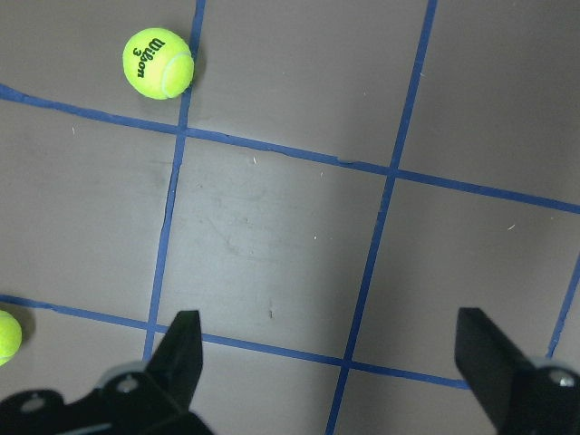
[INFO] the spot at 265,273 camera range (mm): 493
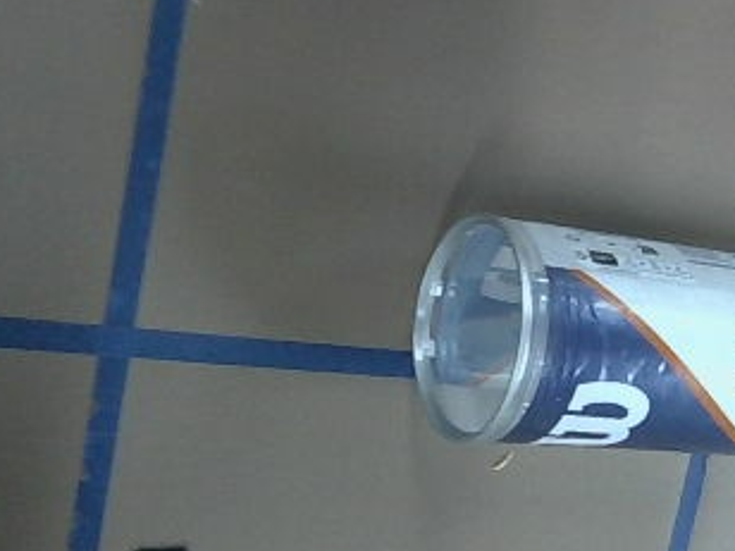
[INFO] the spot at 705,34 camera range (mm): 414
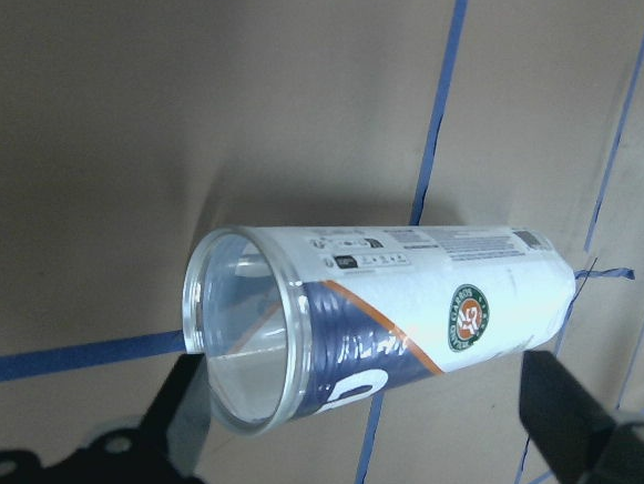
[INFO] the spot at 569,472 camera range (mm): 114
